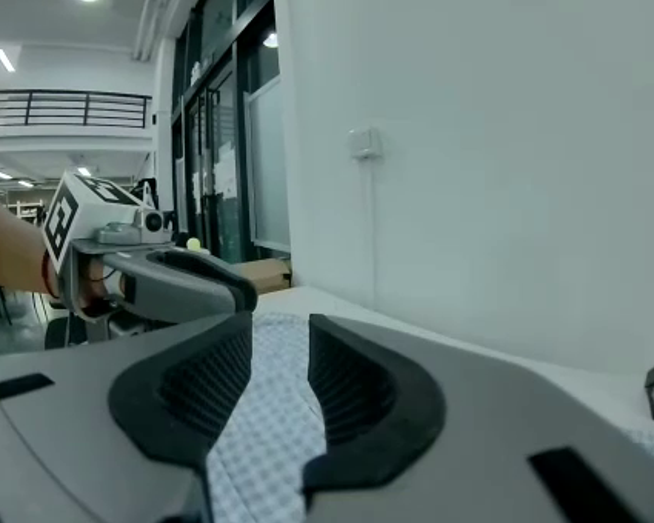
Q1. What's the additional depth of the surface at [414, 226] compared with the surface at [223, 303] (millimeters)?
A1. Roughly 510 mm farther from the camera.

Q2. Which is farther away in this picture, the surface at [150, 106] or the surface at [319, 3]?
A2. The surface at [150, 106], it's more distant.

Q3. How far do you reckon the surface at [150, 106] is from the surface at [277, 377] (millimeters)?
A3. ~5635 mm

